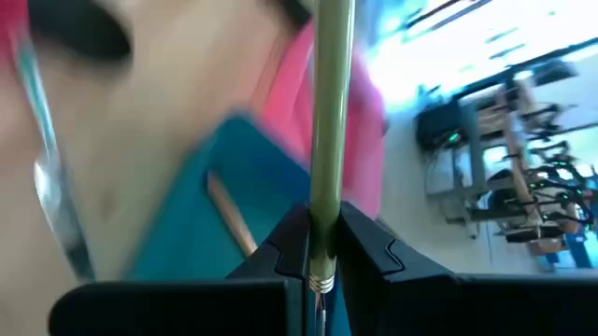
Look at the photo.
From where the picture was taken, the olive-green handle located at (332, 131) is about 8.4 cm away.
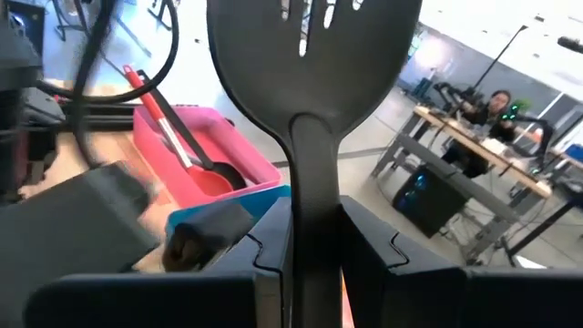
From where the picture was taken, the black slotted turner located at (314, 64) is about 10.3 cm away.
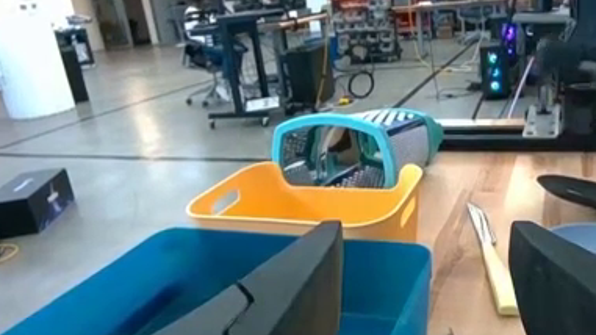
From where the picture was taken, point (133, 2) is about 537.8 cm away.
